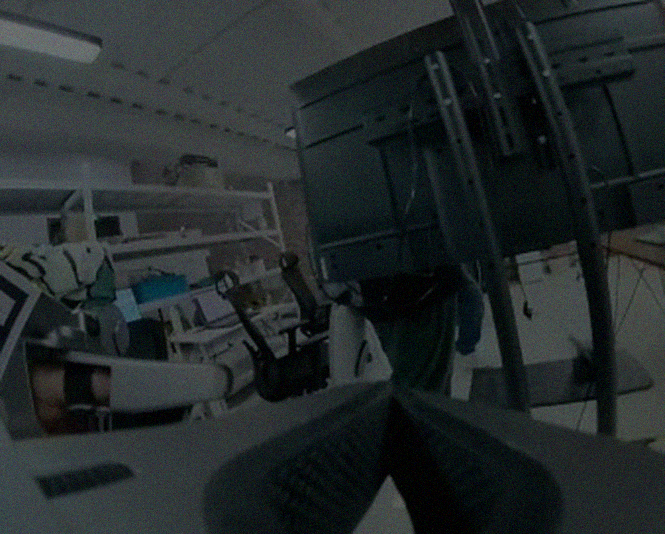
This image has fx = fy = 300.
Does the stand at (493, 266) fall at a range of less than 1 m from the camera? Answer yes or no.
yes
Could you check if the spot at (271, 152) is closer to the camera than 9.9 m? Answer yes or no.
yes
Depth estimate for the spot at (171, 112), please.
About 2.87 m.
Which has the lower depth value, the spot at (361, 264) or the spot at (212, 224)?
That would be the spot at (361, 264).
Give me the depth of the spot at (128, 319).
The depth is 1.41 m.
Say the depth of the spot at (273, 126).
It's 3.81 m away.
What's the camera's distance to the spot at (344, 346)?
Estimated at 1.33 m.
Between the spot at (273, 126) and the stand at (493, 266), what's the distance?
About 3.95 m.
